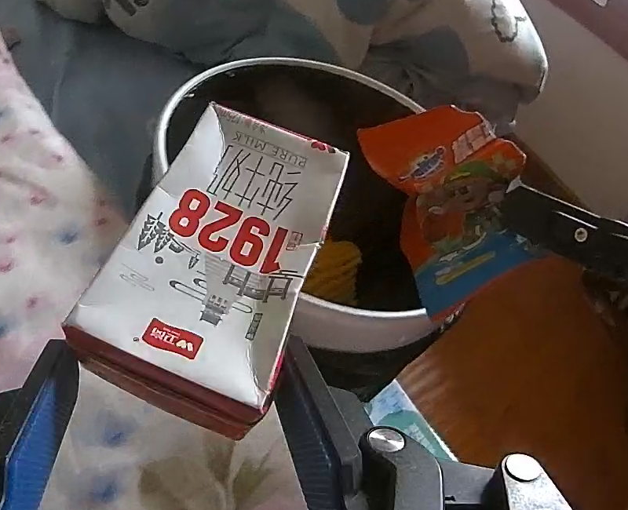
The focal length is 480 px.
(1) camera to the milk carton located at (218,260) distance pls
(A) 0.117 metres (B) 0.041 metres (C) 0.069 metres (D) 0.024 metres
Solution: A
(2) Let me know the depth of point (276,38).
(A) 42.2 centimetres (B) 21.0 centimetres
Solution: A
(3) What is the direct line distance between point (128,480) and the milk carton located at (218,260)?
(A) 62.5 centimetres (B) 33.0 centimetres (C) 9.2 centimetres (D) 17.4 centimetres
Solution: C
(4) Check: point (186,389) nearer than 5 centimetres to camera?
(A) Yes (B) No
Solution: B
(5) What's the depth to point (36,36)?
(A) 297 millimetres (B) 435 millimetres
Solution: B
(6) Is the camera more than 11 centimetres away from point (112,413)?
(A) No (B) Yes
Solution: B
